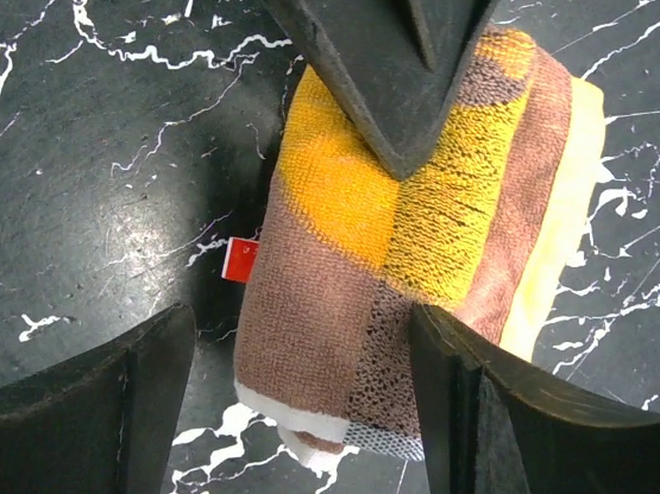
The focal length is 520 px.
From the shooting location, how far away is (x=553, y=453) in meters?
0.060

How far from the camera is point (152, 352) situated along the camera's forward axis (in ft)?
0.362

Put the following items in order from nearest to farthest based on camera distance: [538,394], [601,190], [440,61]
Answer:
[538,394], [440,61], [601,190]

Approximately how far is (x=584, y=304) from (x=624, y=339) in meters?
0.025

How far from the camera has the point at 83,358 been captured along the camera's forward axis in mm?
98

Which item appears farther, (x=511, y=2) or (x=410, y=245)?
(x=511, y=2)

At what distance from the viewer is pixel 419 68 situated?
0.129 m

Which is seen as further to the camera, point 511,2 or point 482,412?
point 511,2

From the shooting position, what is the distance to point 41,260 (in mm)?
178

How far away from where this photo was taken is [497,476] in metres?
0.078

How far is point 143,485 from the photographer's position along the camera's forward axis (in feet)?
0.342

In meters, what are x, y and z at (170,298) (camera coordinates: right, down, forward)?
(-0.058, 0.019, 0.186)

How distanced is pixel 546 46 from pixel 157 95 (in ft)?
0.451

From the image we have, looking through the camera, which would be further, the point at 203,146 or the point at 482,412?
the point at 203,146

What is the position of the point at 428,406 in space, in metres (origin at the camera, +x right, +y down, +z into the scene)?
(0.024, 0.039, 0.124)

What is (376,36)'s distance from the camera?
116 mm

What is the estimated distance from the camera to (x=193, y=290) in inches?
7.33

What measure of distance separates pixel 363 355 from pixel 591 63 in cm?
13.7

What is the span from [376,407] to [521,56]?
110 millimetres

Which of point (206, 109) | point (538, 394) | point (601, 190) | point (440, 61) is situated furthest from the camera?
point (601, 190)

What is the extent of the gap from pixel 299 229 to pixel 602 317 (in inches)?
5.39

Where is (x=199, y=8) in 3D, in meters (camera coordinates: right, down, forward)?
(-0.043, -0.078, 0.170)

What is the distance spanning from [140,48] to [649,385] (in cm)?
23.9
